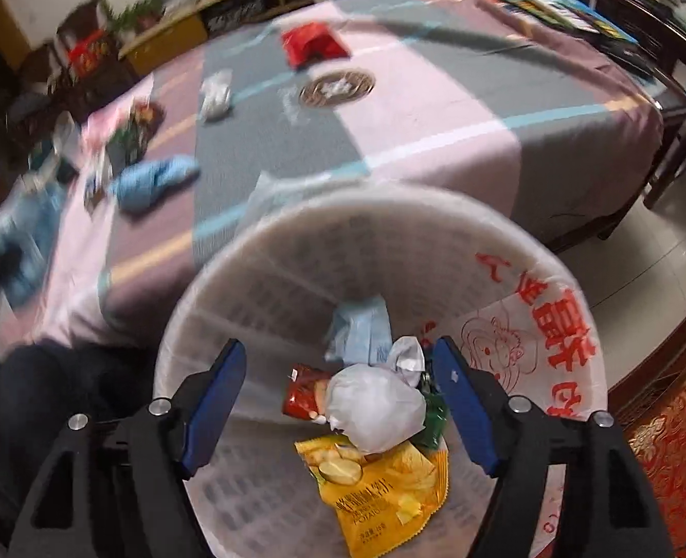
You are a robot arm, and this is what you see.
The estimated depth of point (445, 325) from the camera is 27cm.
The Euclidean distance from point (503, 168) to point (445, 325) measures 15cm.
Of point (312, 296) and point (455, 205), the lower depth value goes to point (455, 205).
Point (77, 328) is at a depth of 24cm.
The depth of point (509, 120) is 23cm.
